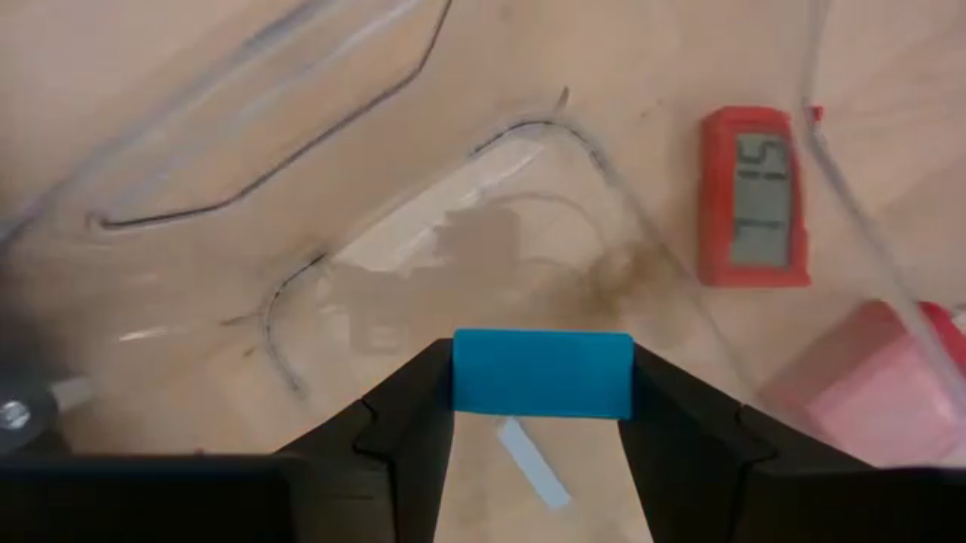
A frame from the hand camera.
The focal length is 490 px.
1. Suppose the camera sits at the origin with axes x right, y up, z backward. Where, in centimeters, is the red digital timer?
(9.5, 0.9, -17.3)
